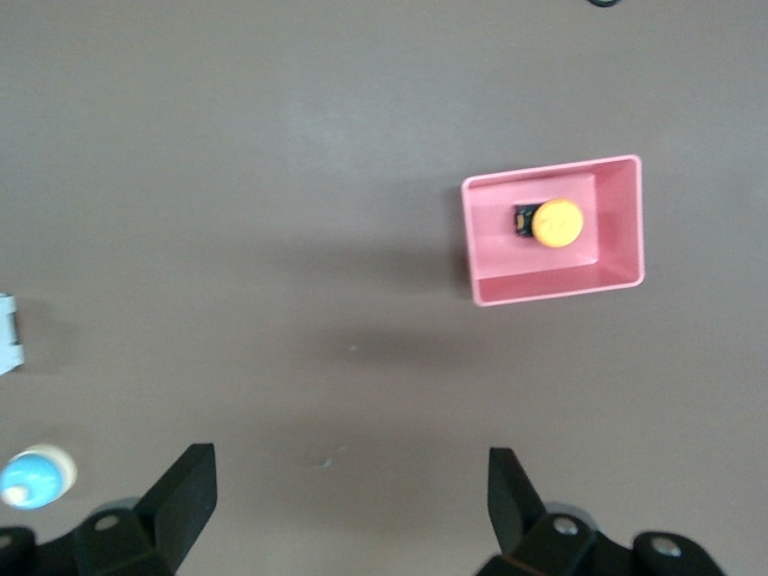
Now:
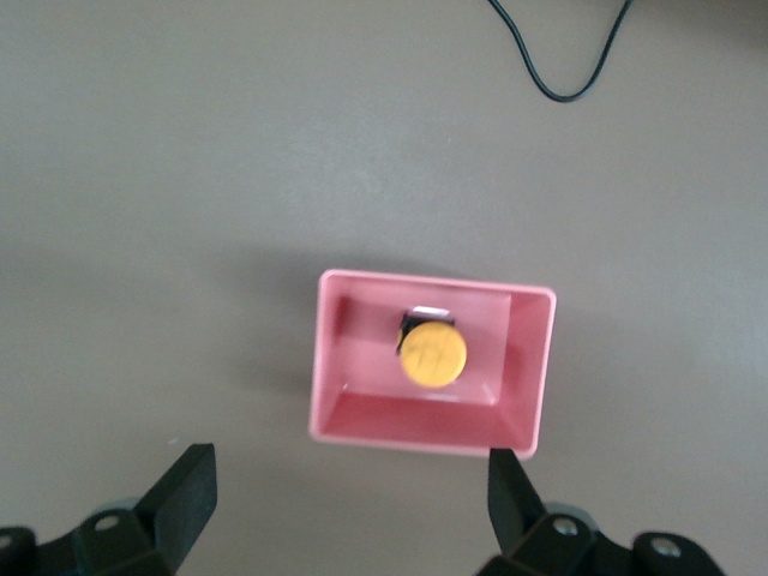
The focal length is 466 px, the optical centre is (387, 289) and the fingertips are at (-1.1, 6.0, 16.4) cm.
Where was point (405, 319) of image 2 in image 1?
[519, 209]
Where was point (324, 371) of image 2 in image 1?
[476, 255]
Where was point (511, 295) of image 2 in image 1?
[595, 173]
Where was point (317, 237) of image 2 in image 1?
[434, 163]
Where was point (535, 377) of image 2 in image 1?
[633, 226]
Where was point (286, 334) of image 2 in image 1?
[426, 243]
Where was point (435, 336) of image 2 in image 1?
[557, 208]
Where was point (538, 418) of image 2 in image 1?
[641, 255]
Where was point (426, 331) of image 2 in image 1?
[550, 206]
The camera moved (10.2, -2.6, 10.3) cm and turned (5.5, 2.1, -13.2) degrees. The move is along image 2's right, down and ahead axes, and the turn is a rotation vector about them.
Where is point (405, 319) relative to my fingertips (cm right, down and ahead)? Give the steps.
Same point in image 1: (519, 209)
Lens distortion: small
With the camera's turn undone = (519, 209) rotated by (-5.5, -2.1, 13.2) degrees = (509, 284)
Parallax in x = 509 - 405 = 104 px
Pixels from centre = 509 - 387 = 122 px
Depth = (focal length · move right - pixels from centre · move ahead) / parallax = (466 · 10.2 - 122 · 10.3) / 104 = (4753.2 - 1256.6) / 104 = 3496.6 / 104 = 33.6 cm
Right of the camera = (x - centre x) · depth / focal length = (405 - 387) · 33.6 / 466 = 1.3 cm
Down from the camera = (y - centre y) · depth / focal length = (319 - 289) · 33.6 / 466 = 2.2 cm
Offset = (right, down, depth) - fingertips = (1.3, 2.2, 33.6) - (-1.1, 6.0, 16.4) = (2.4, -3.8, 17.2) cm
Between the fingers? no
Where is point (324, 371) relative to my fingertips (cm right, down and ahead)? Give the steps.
Same point in image 1: (476, 255)
Lens distortion: small
With the camera's turn undone = (476, 255) rotated by (-5.5, -2.1, 13.2) degrees = (459, 319)
Parallax in x = 459 - 324 = 135 px
Pixels from centre = 459 - 387 = 72 px
Depth = (focal length · move right - pixels from centre · move ahead) / parallax = (466 · 10.2 - 72 · 10.3) / 135 = (4753.2 - 741.6) / 135 = 4011.6 / 135 = 29.7 cm
Right of the camera = (x - centre x) · depth / focal length = (324 - 387) · 29.7 / 466 = -4.0 cm
Down from the camera = (y - centre y) · depth / focal length = (371 - 289) · 29.7 / 466 = 5.2 cm
Offset = (right, down, depth) - fingertips = (-4.0, 5.2, 29.7) - (-1.1, 6.0, 16.4) = (-2.9, -0.8, 13.3) cm
Between the fingers? no
